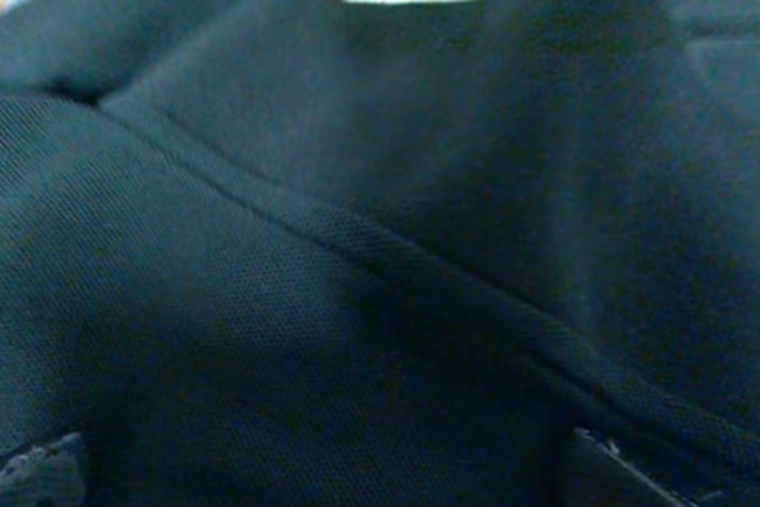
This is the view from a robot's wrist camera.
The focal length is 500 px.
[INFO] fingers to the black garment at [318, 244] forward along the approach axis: 1.3 inches.
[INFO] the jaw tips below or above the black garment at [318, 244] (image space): Below.
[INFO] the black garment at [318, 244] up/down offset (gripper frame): Up by 1.2 inches.
